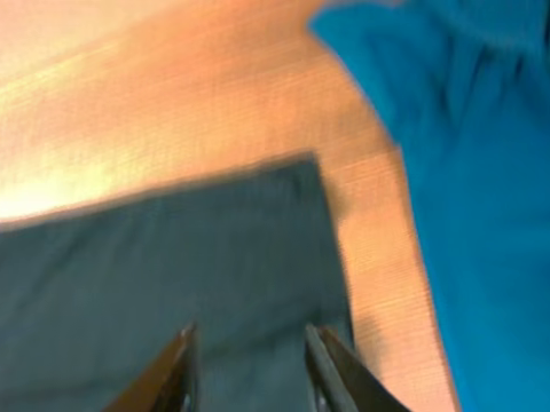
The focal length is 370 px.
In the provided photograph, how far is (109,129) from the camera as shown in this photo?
1.240ft

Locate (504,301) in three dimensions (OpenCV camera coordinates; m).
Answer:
(0.169, 0.071, 0.279)

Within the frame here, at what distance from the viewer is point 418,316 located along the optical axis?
0.287 meters

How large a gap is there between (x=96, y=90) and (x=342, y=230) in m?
0.300

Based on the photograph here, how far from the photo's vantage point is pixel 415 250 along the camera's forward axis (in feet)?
0.989

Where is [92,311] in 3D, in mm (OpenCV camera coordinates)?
(-163, 95, 325)

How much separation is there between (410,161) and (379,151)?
0.029 meters

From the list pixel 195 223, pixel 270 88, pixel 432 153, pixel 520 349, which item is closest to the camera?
pixel 520 349

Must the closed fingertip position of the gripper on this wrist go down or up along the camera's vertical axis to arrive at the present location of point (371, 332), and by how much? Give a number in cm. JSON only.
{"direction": "down", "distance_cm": 6.3}

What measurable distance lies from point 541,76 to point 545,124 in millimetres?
42

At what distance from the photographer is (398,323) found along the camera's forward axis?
0.944 ft

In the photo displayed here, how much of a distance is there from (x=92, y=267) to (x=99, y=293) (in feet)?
0.085

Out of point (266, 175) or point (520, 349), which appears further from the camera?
point (266, 175)

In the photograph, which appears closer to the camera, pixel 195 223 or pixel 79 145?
pixel 195 223

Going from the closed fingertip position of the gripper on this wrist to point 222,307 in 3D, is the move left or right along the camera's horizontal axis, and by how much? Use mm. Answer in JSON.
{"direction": "left", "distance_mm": 40}

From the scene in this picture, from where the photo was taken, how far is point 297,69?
0.365 m

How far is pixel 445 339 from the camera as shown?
0.278 meters

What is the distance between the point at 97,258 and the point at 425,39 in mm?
361

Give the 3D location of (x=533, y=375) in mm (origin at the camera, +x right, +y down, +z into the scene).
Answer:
(179, 118, 263)

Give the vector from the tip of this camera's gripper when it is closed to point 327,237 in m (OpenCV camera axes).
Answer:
(0.047, -0.008, 0.219)

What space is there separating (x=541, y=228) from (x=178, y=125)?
0.324 m

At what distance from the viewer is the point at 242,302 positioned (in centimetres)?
30.8

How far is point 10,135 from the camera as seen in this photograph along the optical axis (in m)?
0.395

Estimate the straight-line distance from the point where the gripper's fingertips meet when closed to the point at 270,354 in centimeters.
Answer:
21.5

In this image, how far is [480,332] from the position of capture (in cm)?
27.5

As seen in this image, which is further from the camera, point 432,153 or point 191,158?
point 191,158

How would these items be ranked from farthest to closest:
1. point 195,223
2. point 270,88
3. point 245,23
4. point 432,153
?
point 245,23 → point 270,88 → point 195,223 → point 432,153
